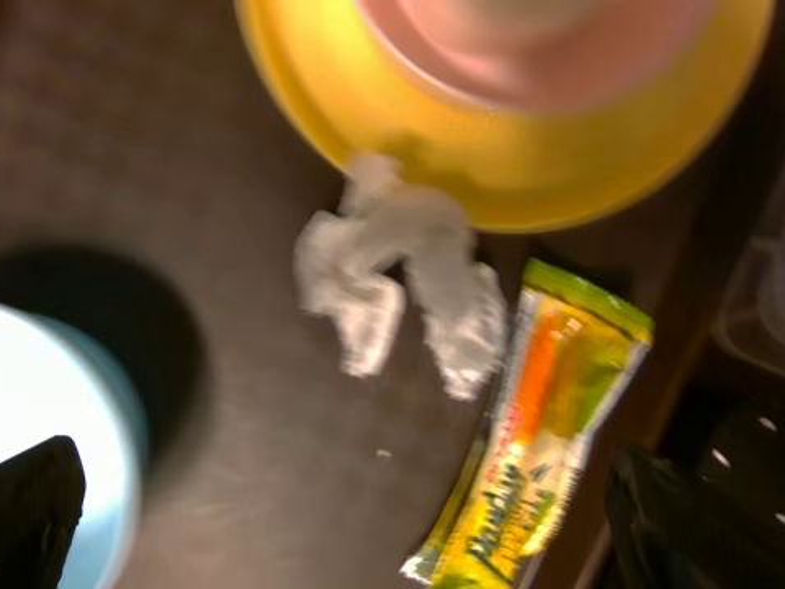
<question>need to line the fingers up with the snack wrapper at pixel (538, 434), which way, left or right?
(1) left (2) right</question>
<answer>(2) right</answer>
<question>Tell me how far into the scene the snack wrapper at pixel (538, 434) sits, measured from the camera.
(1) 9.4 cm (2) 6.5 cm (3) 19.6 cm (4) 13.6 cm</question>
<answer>(3) 19.6 cm</answer>
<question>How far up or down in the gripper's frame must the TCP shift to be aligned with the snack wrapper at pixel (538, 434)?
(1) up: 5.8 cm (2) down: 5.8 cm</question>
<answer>(2) down: 5.8 cm</answer>
